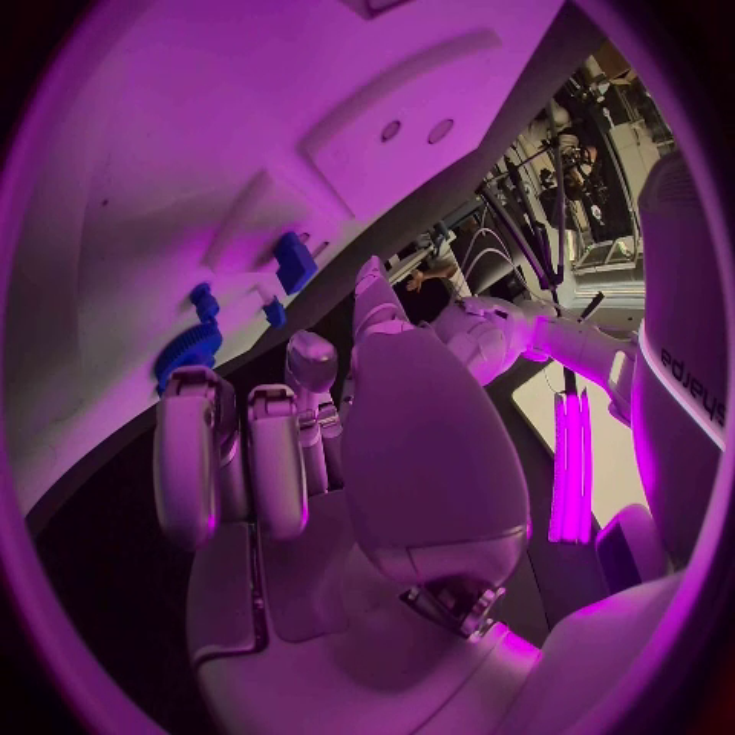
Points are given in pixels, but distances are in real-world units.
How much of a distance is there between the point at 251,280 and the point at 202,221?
0.277ft

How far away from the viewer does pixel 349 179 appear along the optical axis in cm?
11.2

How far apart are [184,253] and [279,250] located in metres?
0.063

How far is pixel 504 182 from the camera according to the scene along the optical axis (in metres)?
0.552

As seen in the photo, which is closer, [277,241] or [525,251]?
[277,241]

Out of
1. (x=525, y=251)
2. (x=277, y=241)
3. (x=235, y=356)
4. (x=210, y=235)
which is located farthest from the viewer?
(x=525, y=251)

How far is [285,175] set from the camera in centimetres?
7.9

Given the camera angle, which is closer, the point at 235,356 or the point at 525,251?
the point at 235,356

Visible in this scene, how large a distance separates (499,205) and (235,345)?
0.707m

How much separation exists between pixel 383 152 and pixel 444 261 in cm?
164.4

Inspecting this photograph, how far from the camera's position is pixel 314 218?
5.05 inches

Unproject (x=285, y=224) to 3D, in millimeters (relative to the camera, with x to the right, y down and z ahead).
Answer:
(-47, -71, 111)

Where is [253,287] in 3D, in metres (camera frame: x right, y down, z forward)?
(-0.093, -0.055, 0.158)

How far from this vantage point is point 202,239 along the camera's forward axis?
2.91 inches

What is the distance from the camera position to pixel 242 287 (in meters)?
0.145

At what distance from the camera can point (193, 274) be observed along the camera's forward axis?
8.7 cm

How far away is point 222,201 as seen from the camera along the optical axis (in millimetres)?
66

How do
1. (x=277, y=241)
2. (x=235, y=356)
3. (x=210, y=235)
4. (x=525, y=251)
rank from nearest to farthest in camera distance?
(x=210, y=235), (x=277, y=241), (x=235, y=356), (x=525, y=251)

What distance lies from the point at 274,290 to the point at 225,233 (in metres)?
0.115

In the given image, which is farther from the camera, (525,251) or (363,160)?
(525,251)

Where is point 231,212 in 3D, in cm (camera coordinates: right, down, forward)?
(-6.1, -5.9, 7.5)

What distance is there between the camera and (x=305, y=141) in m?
0.069
